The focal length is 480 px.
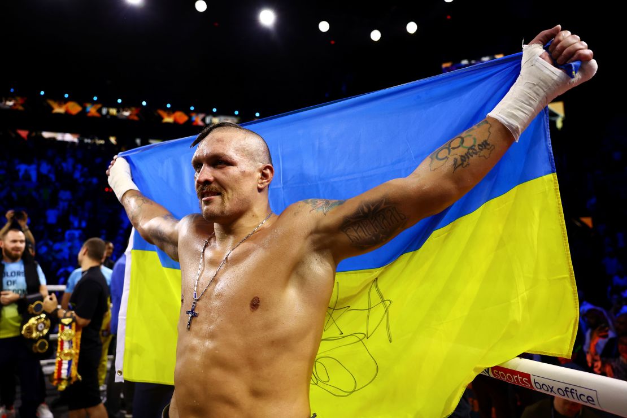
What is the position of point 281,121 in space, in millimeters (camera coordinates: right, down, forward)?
(-151, -406, 2252)

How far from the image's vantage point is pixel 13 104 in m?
9.55

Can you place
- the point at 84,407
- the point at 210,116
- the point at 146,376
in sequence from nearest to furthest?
the point at 146,376
the point at 84,407
the point at 210,116

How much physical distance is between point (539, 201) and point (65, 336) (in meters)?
3.53

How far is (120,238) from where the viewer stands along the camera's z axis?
10.3m

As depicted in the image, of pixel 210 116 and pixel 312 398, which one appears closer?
pixel 312 398

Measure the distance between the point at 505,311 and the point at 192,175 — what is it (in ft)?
5.30

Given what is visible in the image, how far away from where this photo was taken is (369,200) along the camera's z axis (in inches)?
57.7

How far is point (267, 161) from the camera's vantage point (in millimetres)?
1838

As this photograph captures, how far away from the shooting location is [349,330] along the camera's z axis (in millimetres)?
1868

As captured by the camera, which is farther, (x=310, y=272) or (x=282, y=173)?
(x=282, y=173)

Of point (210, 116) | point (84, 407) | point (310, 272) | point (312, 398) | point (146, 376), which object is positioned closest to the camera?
point (310, 272)

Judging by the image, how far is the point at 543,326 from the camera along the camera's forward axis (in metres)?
1.57

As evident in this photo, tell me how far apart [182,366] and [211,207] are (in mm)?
537

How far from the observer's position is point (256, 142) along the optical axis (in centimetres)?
183

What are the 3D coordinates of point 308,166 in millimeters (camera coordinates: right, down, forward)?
(-24, -186, 2139)

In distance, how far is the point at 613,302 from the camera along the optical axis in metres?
5.91

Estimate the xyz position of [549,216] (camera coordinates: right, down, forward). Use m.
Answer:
(0.79, 0.03, 1.62)

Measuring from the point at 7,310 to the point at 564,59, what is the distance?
4159mm

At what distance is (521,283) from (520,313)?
0.10m

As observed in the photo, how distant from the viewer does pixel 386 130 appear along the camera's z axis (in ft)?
6.42

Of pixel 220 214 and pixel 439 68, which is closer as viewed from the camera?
pixel 220 214

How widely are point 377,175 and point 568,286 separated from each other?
0.79 meters
